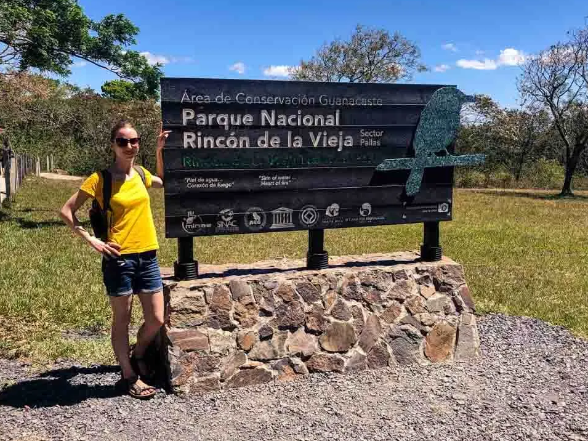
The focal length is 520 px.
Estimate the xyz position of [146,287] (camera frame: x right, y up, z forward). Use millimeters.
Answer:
(-996, -456, 3539)

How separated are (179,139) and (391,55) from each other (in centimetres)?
3121

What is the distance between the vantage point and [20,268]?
7.05m

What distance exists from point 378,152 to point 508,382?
208 cm

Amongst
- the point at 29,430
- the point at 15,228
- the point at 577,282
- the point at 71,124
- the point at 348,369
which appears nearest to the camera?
the point at 29,430

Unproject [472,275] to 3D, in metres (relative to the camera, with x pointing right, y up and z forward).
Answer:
(2.63, -0.80, 7.74)

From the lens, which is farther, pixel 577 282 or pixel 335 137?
pixel 577 282

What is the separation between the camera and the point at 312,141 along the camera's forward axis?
166 inches

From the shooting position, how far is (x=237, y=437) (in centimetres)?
324

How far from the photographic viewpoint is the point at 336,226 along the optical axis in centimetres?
439

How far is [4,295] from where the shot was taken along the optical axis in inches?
228

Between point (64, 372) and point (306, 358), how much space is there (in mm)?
1922

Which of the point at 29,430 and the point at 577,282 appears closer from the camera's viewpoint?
the point at 29,430

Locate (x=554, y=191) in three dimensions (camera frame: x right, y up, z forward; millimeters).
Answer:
(14336, 1577, 28956)

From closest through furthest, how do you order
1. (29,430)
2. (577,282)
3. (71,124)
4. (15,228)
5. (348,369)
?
(29,430)
(348,369)
(577,282)
(15,228)
(71,124)

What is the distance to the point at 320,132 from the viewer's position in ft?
13.9

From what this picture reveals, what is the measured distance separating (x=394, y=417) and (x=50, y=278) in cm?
488

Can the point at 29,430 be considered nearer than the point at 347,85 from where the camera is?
Yes

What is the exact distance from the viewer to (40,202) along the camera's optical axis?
1577 cm

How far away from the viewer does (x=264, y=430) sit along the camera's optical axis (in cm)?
332

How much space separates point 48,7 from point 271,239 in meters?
7.43

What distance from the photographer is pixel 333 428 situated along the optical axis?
3.35m

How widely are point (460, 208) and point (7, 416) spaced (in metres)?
15.9
